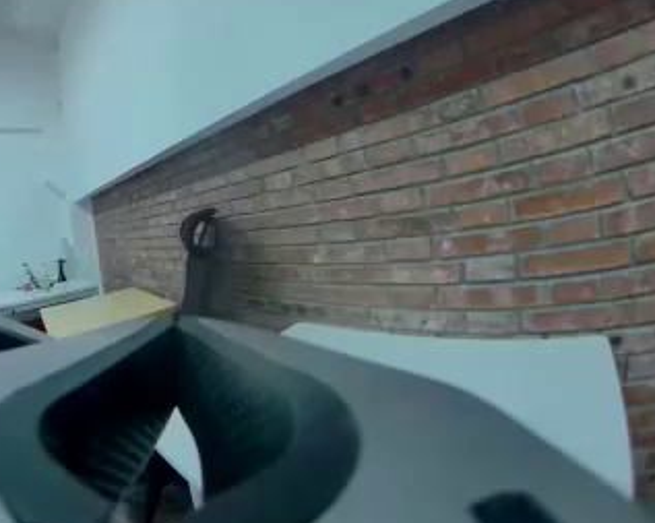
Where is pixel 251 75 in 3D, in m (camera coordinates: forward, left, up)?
(0.718, 0.174, 0.486)

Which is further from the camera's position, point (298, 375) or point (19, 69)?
point (19, 69)

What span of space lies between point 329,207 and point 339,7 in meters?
0.50

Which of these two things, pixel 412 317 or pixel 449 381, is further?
pixel 412 317

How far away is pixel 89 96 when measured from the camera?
1.27m

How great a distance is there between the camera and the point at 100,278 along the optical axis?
6.182 feet

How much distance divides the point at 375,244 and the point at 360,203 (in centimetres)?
10.8

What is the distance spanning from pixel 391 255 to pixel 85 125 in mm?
1828

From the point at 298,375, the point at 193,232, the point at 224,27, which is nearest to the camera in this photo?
the point at 298,375

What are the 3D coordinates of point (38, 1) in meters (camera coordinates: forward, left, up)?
(1.042, 1.941, 1.826)

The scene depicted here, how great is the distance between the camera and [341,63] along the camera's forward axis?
64.3 cm

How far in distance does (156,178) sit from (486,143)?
4.259ft

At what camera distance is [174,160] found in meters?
1.17

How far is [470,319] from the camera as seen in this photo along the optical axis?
753 mm

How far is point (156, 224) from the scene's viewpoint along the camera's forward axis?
1.35 m

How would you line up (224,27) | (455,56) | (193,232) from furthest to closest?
(193,232), (224,27), (455,56)

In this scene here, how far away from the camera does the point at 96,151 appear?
1325 millimetres

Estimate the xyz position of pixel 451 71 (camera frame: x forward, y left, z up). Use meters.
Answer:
(0.627, -0.296, 0.378)

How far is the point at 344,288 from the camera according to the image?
0.90 m

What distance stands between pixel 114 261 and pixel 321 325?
1505mm

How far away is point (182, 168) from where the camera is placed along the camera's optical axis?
1155mm

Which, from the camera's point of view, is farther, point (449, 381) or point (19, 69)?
point (19, 69)

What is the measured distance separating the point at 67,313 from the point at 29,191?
113.2 cm
